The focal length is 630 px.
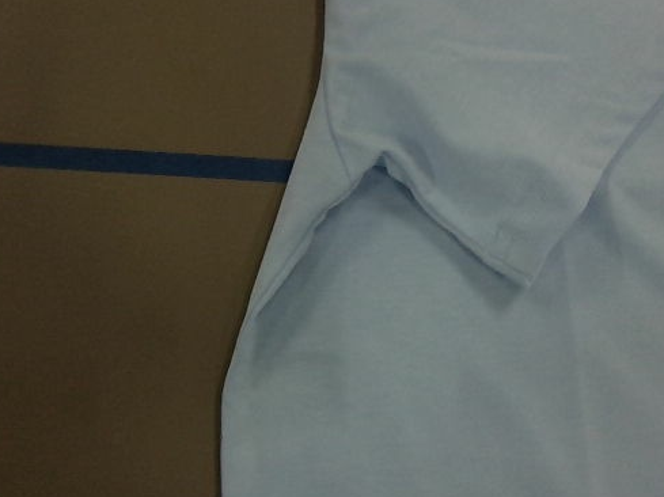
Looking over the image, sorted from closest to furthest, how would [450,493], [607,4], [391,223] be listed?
1. [450,493]
2. [391,223]
3. [607,4]

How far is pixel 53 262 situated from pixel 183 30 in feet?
0.365

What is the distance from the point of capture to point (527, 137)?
26.5 centimetres

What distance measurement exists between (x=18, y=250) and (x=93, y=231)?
0.029 meters

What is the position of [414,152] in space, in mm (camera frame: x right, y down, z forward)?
(34, -40, 261)

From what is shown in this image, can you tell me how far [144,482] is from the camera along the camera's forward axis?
0.752ft

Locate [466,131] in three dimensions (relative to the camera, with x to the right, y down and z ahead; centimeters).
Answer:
(5.6, -4.9, 26.4)

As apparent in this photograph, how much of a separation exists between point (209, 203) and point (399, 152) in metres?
0.080

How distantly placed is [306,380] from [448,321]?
0.060 metres

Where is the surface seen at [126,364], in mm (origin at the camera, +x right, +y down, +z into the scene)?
(-77, 43, 237)

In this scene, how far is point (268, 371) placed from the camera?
0.787ft

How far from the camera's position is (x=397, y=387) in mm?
242

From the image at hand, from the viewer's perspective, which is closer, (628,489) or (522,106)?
(628,489)

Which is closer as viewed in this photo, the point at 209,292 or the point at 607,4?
the point at 209,292

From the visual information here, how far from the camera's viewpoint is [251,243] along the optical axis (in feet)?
0.820

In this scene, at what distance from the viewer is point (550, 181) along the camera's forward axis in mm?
259

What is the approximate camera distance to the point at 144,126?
0.258 metres

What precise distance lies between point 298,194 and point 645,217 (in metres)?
0.144

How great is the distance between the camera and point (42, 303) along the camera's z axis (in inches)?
9.45

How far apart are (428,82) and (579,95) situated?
66 millimetres

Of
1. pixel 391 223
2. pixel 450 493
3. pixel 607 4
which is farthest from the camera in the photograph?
pixel 607 4

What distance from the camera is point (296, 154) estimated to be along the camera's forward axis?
10.12 inches

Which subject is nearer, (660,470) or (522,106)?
(660,470)
